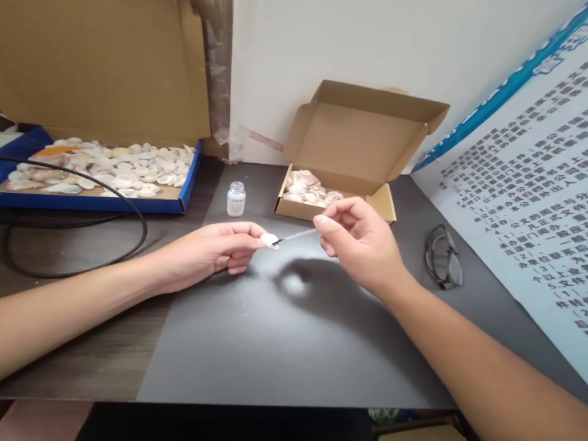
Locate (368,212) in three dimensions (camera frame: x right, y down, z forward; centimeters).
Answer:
(7.0, -0.9, 22.5)

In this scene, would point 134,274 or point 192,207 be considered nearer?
point 134,274

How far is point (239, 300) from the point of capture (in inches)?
9.02

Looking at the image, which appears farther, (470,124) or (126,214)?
(470,124)

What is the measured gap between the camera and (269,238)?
0.233 meters

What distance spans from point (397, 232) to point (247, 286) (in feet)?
1.073

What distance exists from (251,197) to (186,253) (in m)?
0.209

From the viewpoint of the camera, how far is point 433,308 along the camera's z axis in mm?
204

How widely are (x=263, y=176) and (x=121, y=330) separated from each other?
351 millimetres

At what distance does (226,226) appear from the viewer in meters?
0.226

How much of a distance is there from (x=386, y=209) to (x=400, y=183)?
0.745 feet

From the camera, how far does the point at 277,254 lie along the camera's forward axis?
0.950ft

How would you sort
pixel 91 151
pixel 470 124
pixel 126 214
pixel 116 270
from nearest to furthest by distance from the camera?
1. pixel 116 270
2. pixel 126 214
3. pixel 91 151
4. pixel 470 124

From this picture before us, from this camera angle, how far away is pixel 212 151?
1.409ft

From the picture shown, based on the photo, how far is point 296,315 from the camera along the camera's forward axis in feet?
0.755

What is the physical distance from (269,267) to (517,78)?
495 millimetres

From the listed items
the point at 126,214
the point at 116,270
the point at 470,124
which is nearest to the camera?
the point at 116,270

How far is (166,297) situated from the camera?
0.712 feet

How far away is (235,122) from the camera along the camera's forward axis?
0.361 metres

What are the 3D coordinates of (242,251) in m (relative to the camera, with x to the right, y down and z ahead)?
(-0.052, 0.042, 0.219)

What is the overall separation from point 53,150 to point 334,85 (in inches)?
17.23

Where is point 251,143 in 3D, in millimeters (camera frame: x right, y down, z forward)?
(-78, -181, 397)

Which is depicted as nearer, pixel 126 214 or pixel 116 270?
pixel 116 270
